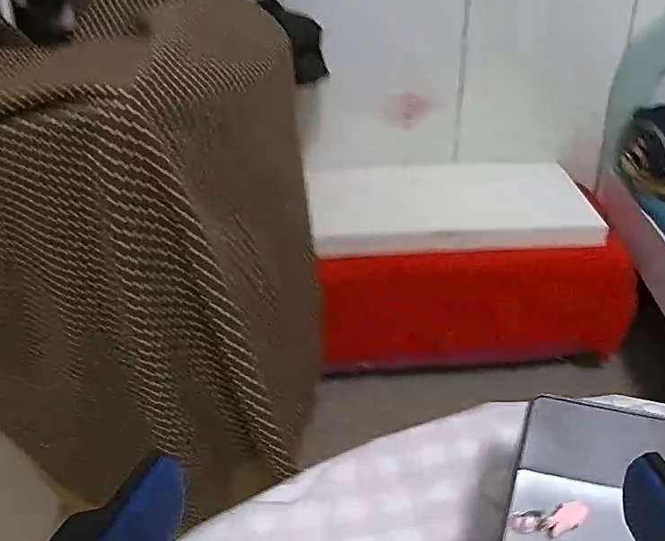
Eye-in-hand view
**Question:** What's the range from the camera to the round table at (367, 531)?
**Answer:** 25.9 centimeters

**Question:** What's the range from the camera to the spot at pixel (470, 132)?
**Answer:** 124.7 centimeters

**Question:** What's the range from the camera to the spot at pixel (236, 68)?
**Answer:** 63.5 centimeters

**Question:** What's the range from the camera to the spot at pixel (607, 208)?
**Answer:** 123.2 centimeters

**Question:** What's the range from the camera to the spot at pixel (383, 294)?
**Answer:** 107.3 centimeters

